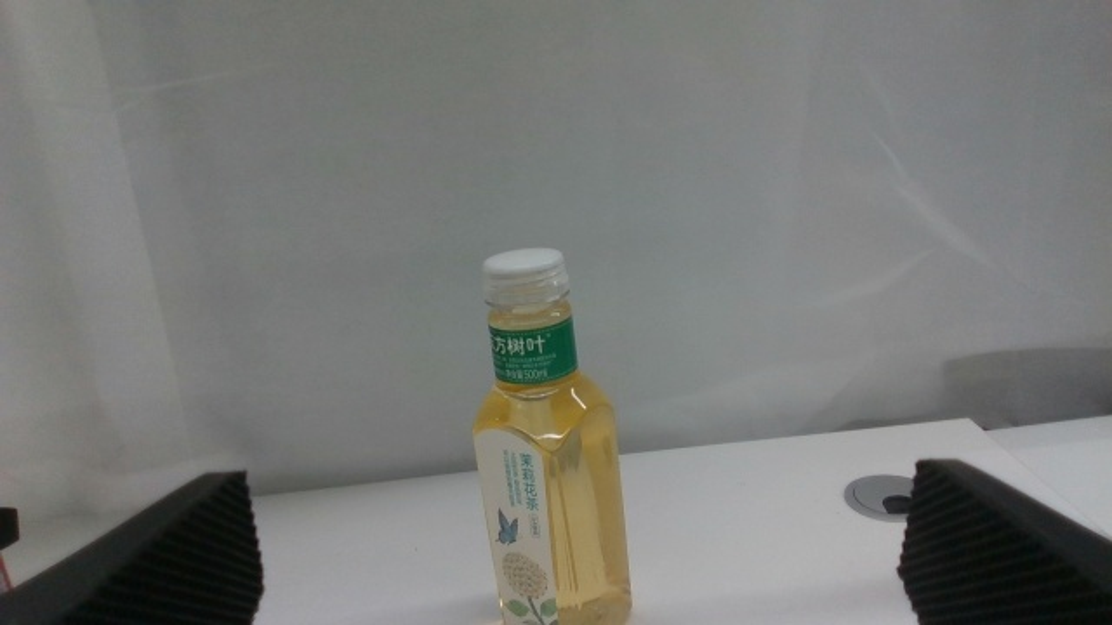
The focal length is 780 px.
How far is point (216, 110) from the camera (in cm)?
53.8
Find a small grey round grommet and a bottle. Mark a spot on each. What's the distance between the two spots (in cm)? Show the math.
Small grey round grommet: at (878, 493), depth ≈ 50.8 cm
Bottle: at (546, 433), depth ≈ 35.6 cm
Gap across the image ≈ 22.3 cm
Depth gap = 50.8 - 35.6 = 15.2 cm
Straight-line distance = √(gap across the image² + depth gap²) = √(22.3² + 15.2²) = 27.0 cm
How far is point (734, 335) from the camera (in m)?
0.607
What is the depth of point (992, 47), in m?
0.553
